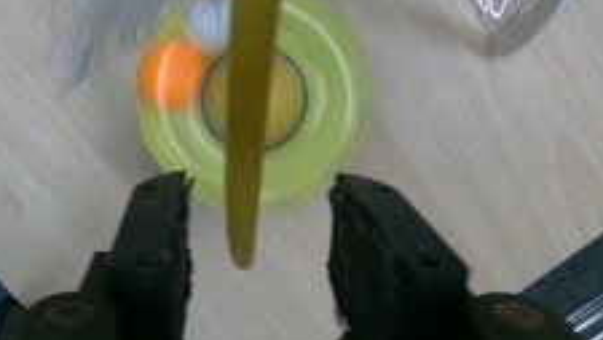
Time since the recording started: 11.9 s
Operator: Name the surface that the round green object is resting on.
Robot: A pale wood-grain surface
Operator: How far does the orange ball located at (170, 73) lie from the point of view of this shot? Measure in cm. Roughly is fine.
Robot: 20
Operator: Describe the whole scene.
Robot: A robot gripper with two black fingers points down at a pale wood-grain surface. A round yellow-green object lies there with an orange ball and a whitish ball at its edge, and a long yellowish stick-like object crosses in front of it. Something blurry and grey is at the upper left, and a shiny silver item is at the upper right.
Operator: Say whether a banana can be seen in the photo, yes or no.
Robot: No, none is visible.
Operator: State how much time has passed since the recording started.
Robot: 11.9 s have passed since the recording started.
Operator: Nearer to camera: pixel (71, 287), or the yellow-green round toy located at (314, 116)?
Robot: yellow-green round toy located at (314, 116)
